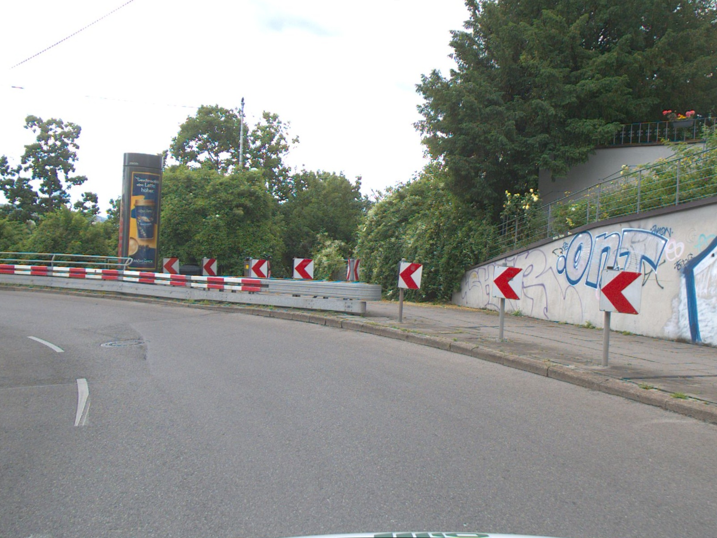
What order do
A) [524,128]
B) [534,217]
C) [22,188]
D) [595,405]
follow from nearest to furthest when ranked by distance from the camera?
1. [595,405]
2. [534,217]
3. [524,128]
4. [22,188]

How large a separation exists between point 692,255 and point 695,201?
101 centimetres

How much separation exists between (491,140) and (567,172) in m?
2.54

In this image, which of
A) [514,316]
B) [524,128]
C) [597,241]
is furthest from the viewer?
[524,128]

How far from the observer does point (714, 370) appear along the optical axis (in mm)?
9168

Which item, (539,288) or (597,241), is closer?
(597,241)

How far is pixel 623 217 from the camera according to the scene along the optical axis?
14381 mm

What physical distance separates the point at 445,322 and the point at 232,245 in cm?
2018

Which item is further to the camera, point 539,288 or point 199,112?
point 199,112

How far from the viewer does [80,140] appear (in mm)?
40998

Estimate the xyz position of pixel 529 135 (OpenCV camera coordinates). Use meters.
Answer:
(4.66, -3.47, 19.51)

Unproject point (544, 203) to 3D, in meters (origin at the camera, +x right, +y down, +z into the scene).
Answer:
(5.28, -1.76, 20.29)

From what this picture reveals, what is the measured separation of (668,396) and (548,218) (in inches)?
528

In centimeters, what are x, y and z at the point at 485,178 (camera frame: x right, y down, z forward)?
(347, -234, 1951)

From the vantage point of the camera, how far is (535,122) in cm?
1902

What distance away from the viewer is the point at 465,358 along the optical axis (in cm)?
1074

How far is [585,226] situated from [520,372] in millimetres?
6804

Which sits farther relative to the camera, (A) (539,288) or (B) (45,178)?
(B) (45,178)

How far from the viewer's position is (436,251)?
2061 cm

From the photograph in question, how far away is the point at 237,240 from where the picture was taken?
110 ft

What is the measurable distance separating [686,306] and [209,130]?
37448 mm

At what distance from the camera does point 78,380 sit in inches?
388

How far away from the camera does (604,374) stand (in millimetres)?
8632
